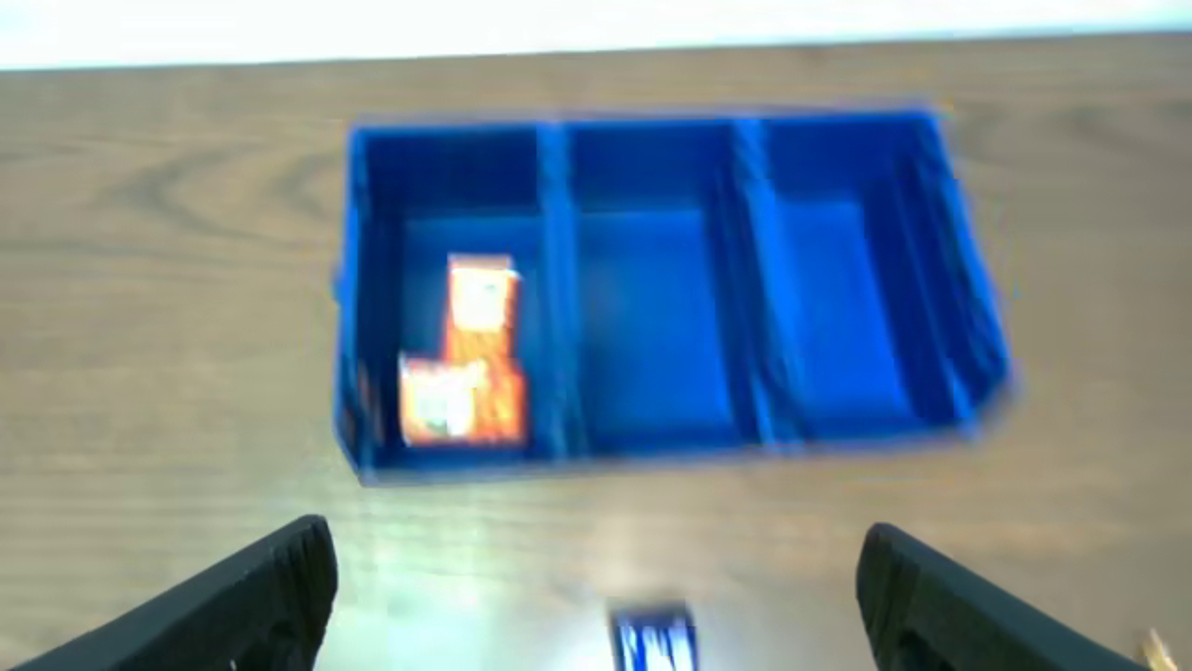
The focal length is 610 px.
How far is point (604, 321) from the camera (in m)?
0.349
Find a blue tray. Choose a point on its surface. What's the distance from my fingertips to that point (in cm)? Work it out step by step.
Where the fingertips would meet: at (584, 560), depth ≈ 9.6 cm
Blue tray: at (758, 319), depth ≈ 28.6 cm
Forward = object depth - fingertip depth = 28.6 - 9.6 = 19.0 cm
Right of the fingertips ≈ 8.3 cm
Down from the fingertips ≈ -4.4 cm
Distance = √(forward² + right² + down²) = √(19.0² + 8.3² + (-4.4)²) = 21.2 cm
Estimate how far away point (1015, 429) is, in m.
0.341
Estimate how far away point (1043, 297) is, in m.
0.370
